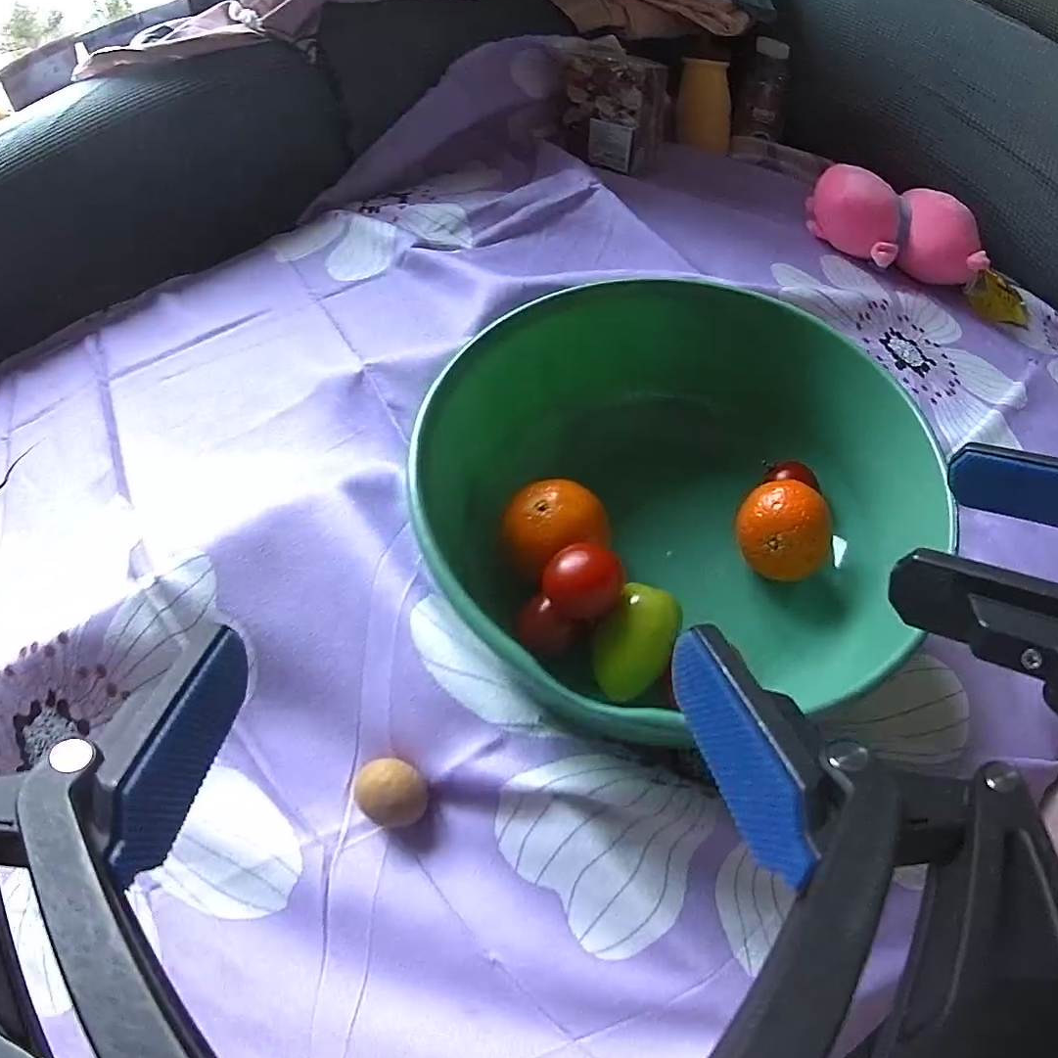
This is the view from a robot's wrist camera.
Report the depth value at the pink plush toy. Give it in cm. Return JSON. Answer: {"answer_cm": 38.5}
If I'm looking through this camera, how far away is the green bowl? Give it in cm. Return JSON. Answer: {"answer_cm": 29.2}
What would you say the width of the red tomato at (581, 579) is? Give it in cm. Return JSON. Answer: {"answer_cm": 2.8}
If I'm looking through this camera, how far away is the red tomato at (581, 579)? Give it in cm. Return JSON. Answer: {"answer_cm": 20.6}
